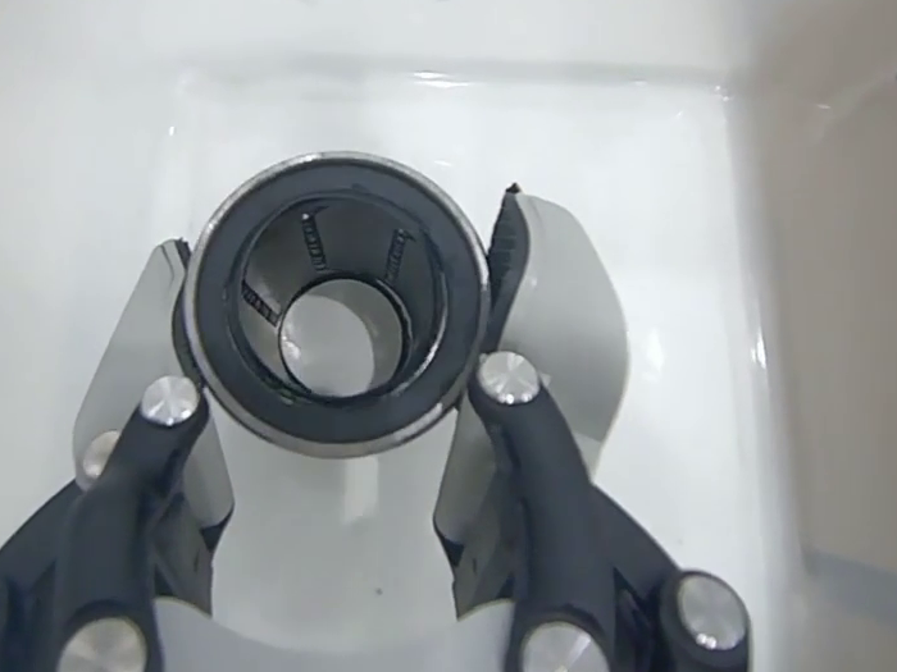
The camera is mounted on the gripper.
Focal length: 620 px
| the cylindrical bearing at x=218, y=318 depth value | 103 millimeters |
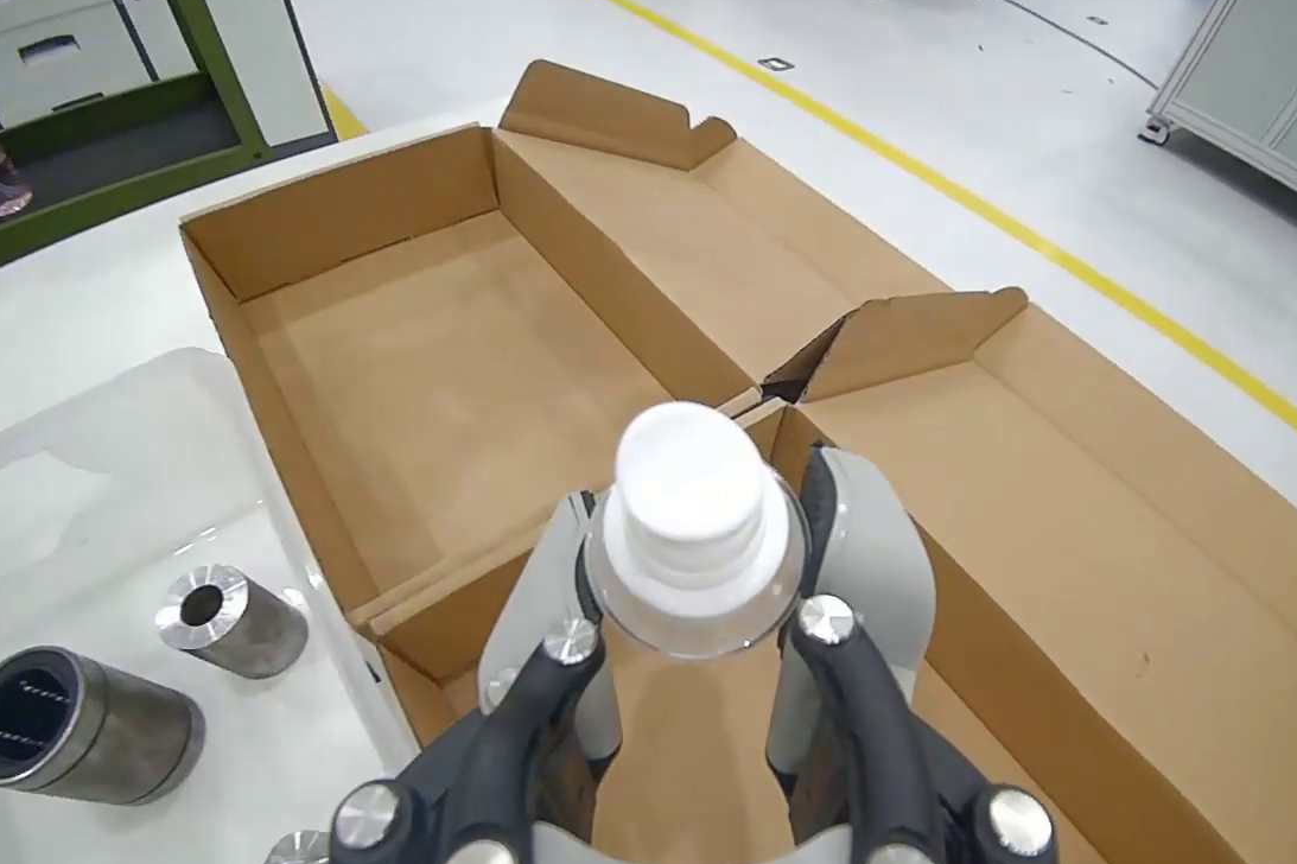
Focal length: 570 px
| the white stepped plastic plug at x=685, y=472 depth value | 84 millimeters |
